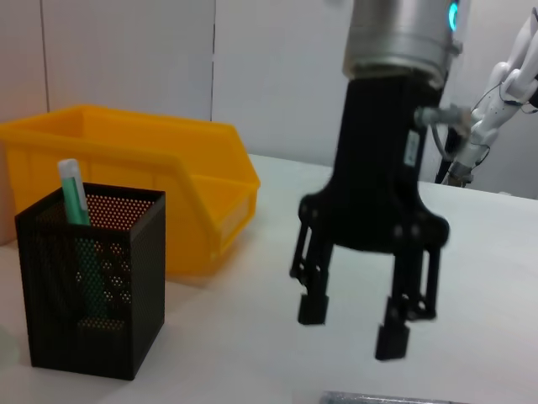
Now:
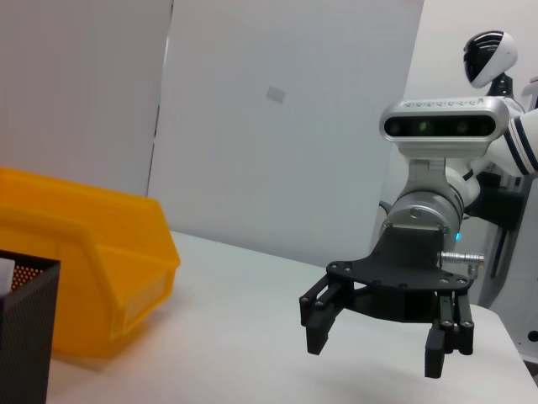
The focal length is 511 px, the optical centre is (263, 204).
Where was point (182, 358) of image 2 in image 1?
[275, 272]
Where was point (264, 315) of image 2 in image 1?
hidden
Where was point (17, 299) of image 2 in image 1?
[138, 229]
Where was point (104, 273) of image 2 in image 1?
[199, 200]
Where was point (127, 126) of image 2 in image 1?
[187, 51]
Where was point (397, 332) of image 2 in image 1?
[477, 235]
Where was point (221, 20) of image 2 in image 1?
out of view
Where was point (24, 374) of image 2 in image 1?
[149, 294]
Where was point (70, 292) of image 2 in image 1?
[169, 219]
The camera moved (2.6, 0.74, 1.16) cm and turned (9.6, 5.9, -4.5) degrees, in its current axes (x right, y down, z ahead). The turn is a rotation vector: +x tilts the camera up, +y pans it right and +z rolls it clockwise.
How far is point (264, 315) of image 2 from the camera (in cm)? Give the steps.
Same point in image 1: hidden, so can't triangulate
Depth by eye ≈ 60.1 cm
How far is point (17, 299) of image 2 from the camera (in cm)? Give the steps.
Same point in image 1: (138, 229)
Lens distortion: small
Corrected for the turn = (138, 229) rotated by (-9.6, -5.9, 4.5) degrees = (72, 306)
Shift in x = 72 - 17 = 55 px
Pixels from centre = 72 - 263 = -191 px
Depth = (focal length · move right - pixels from centre · move ahead) / shift = (511 · 2.6 - (-191) · 1.16) / 55 = (1328.6 - (-221.56)) / 55 = 1550.16 / 55 = 28.2 cm
